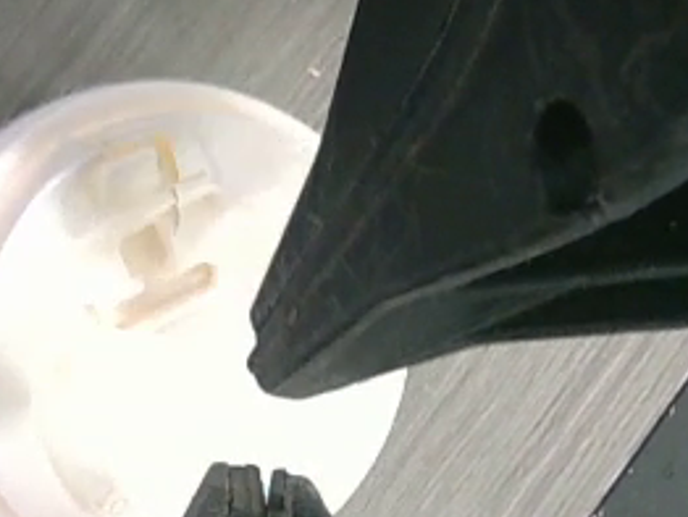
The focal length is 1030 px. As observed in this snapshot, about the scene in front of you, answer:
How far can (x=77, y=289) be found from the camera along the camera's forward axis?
0.161 metres

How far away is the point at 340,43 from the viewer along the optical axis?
0.998 ft

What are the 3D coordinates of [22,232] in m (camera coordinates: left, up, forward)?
(0.050, 0.004, 0.157)

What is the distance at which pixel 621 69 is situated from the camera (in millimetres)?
64

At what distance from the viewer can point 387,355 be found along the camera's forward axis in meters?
0.130

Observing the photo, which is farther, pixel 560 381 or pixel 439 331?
pixel 560 381

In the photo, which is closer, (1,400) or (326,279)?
(326,279)

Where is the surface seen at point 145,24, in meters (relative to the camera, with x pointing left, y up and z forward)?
(0.053, 0.062, 0.280)

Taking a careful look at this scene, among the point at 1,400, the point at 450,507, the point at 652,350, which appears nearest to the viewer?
the point at 1,400

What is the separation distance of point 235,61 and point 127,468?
156mm

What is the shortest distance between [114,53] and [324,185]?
7.01 inches

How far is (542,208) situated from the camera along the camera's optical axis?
7.9 cm

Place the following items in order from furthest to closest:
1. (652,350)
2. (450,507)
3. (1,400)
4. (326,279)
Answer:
(652,350), (450,507), (1,400), (326,279)

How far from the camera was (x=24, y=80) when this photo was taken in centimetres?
26.7

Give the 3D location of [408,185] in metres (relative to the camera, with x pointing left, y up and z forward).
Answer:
(-0.006, 0.007, 0.097)

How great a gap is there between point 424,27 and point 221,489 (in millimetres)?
64

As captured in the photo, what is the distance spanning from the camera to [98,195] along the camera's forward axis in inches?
6.42

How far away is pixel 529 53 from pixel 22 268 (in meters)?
0.104

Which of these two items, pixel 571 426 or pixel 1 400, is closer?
pixel 1 400

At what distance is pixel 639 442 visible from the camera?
14.28 inches

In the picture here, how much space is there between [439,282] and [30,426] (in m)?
0.086

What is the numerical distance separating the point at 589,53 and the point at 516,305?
60 millimetres

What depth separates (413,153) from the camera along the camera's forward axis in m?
0.095
